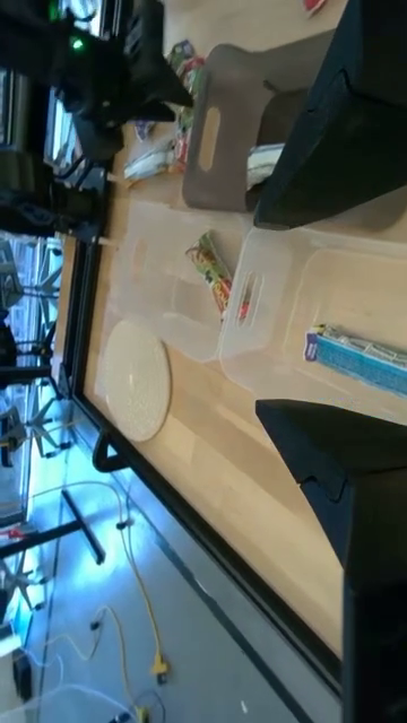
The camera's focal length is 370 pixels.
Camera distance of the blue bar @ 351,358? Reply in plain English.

I'd say 30.7 centimetres.

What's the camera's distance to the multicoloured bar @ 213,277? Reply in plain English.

Close to 42.8 centimetres.

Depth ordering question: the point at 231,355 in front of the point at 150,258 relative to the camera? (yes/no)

Yes

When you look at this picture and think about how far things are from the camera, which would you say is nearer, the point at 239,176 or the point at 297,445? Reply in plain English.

The point at 297,445 is the nearer one.

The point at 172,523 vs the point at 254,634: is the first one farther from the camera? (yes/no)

Yes

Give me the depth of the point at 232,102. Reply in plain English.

Maybe 36.3 centimetres.

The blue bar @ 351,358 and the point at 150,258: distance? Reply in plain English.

Close to 29.2 centimetres.

